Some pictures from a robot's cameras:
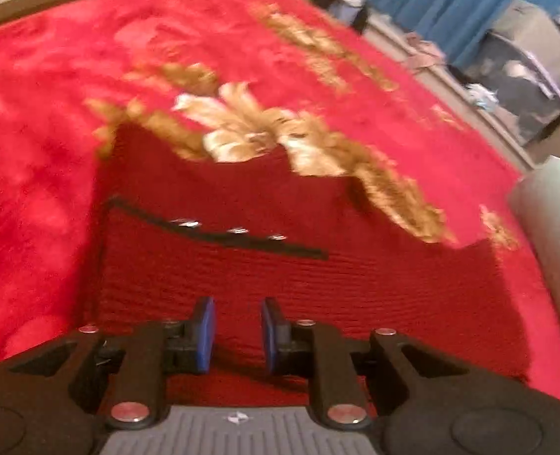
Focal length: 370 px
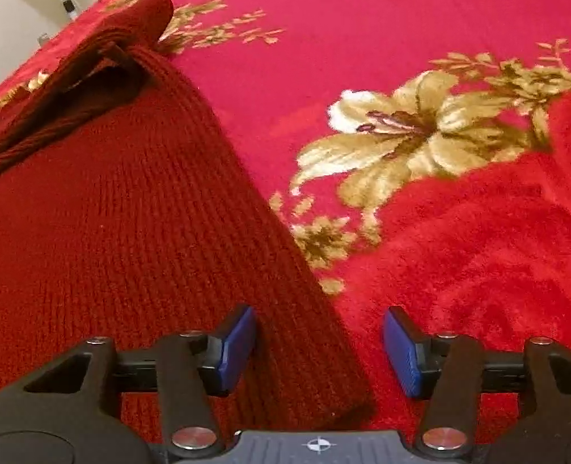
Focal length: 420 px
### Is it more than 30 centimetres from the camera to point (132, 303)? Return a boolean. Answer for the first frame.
False

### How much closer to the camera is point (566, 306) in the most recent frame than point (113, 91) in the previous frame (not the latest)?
17.5 centimetres

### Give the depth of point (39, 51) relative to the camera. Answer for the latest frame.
90.5 centimetres

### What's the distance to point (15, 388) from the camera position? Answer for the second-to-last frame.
5.5 centimetres

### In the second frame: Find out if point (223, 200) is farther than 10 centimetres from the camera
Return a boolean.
True

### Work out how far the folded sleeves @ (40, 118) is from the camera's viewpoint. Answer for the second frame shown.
37.5 centimetres

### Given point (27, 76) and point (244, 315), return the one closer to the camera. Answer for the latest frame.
Point (244, 315)

